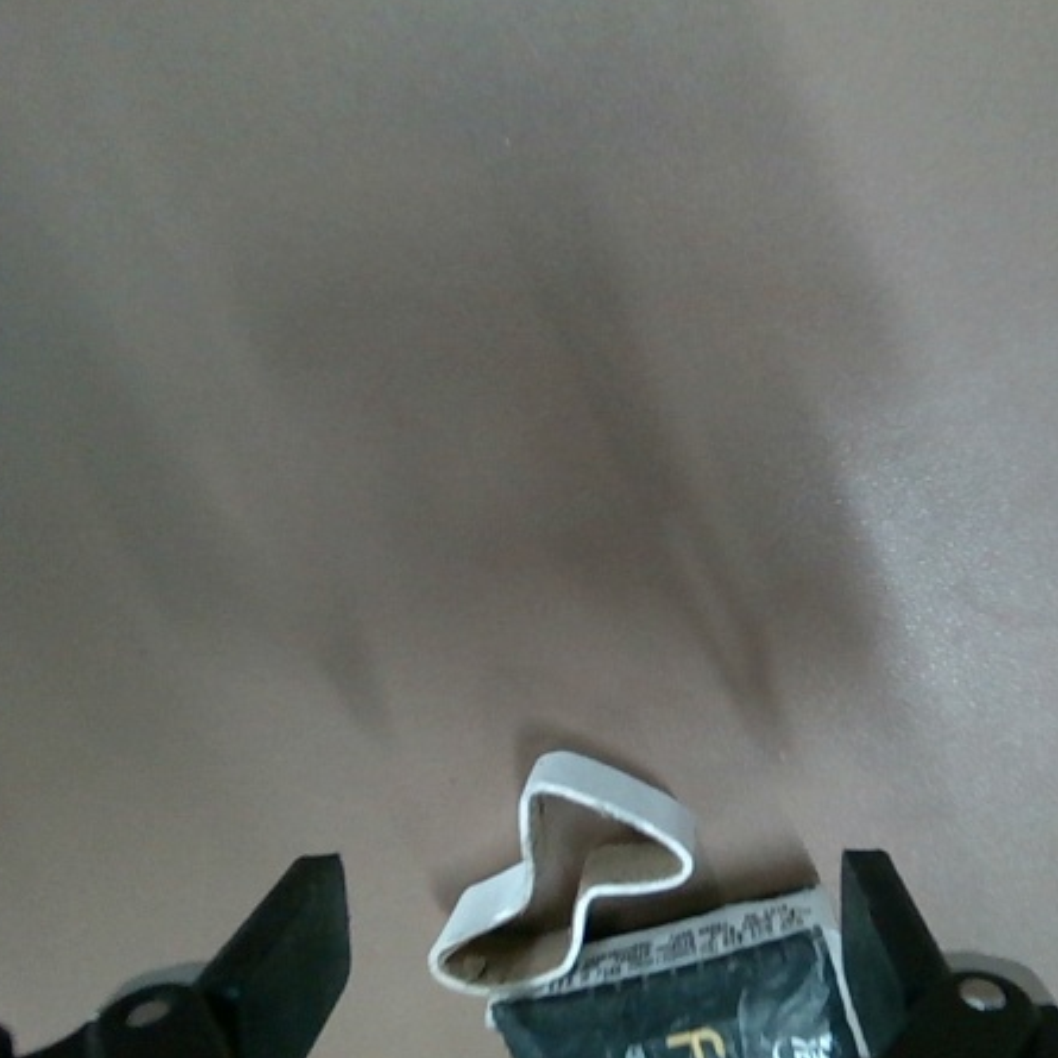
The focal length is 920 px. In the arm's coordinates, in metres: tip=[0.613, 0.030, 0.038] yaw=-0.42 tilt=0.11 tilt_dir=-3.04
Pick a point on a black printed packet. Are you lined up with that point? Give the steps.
Black printed packet: pixel (674, 1023)
Going straight down, the gripper lands at: (615, 801)
Gap right in the picture ≈ 0.012 m
Gap up in the picture ≈ -0.042 m
Picture right, in the arm's axes = (cos(yaw), sin(yaw)) = (cos(-0.42), sin(-0.42)) = (0.913, -0.408)
Picture up, in the arm's axes = (-sin(yaw), cos(yaw)) = (0.408, 0.913)
Move = gap right × picture right + gap up × picture up = 0.012 × (0.913, -0.408) + (-0.042) × (0.408, 0.913) = (-0.006, -0.043) m
New position = tip + move = (0.613, 0.030) + (-0.006, -0.043) = (0.607, -0.013) m
Distance to move = √((-0.006)² + (-0.043)²) = 0.043 m
Lined up (within 0.02 m)? 0.043 ≥ 0.02, so no
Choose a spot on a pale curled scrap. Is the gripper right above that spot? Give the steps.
Pale curled scrap: pixel (567, 859)
Going straight down, the gripper lands at: (615, 801)
Gap right in the picture ≈ -0.012 m
Gap up in the picture ≈ -0.019 m
Picture right, in the arm's axes = (cos(yaw), sin(yaw)) = (cos(-0.42), sin(-0.42)) = (0.913, -0.408)
Picture up, in the arm's axes = (-sin(yaw), cos(yaw)) = (0.408, 0.913)
Move = gap right × picture right + gap up × picture up = -0.012 × (0.913, -0.408) + (-0.019) × (0.408, 0.913) = (-0.019, -0.012) m
New position = tip + move = (0.613, 0.030) + (-0.019, -0.012) = (0.594, 0.018) m
Distance to move = √((-0.019)² + (-0.012)²) = 0.022 m
Lined up (within 0.02 m)? 0.022 ≥ 0.02, so no
